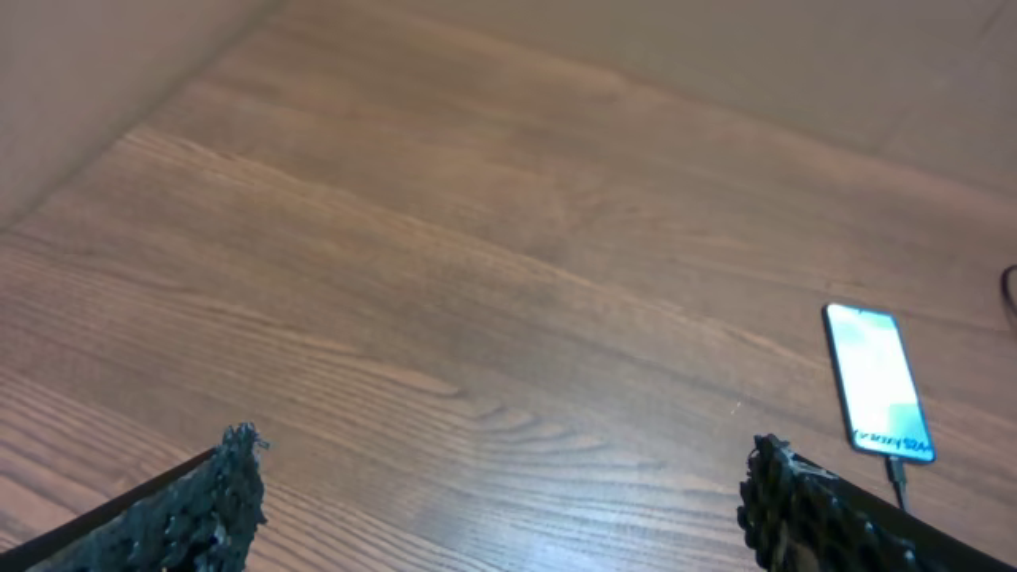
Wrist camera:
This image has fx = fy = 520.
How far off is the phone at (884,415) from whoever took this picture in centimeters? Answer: 47.9 cm.
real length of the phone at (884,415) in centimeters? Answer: 15.5 cm.
